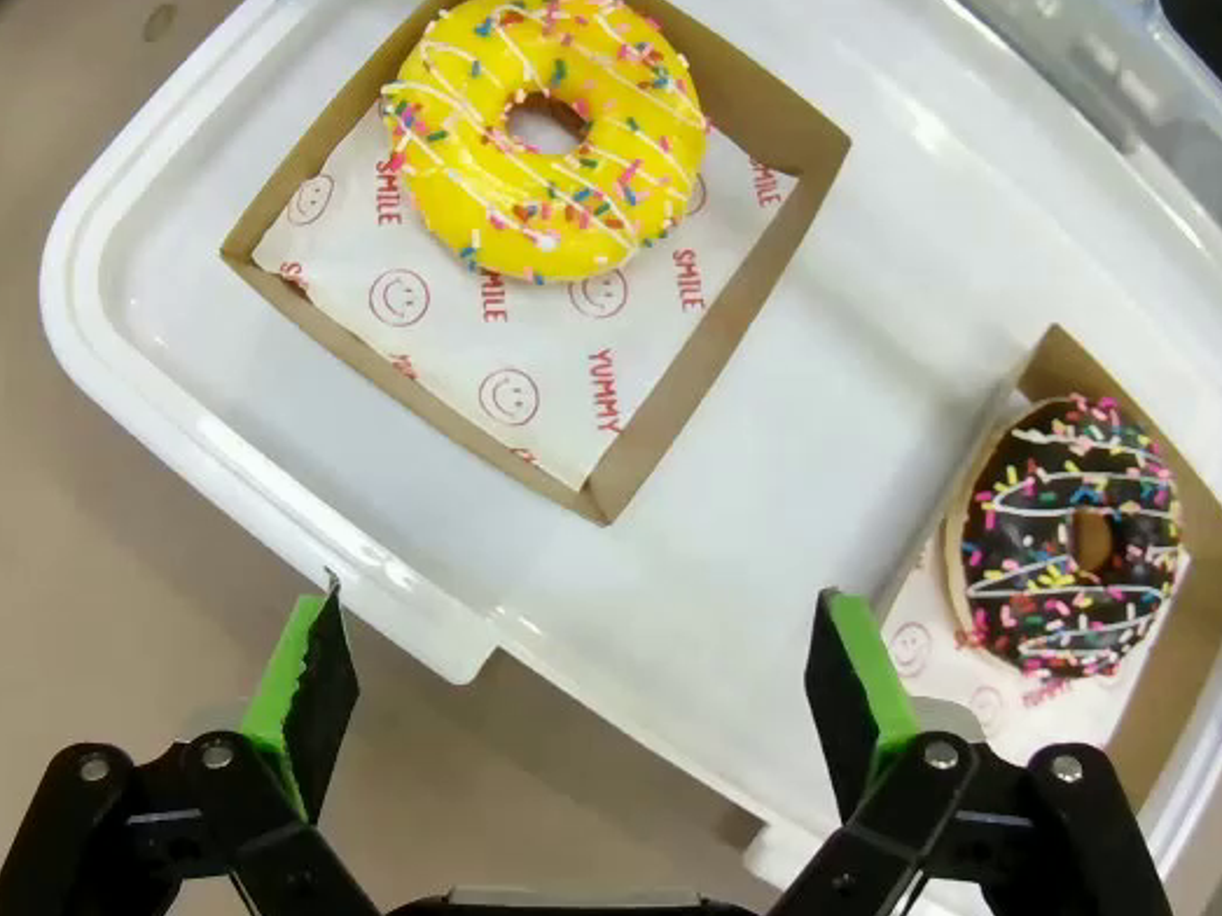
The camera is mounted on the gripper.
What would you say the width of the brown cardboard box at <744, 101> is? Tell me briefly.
About 0.136 metres, judging by the image.

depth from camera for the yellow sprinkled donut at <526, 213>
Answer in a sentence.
The camera is 0.225 metres from the yellow sprinkled donut at <526, 213>.

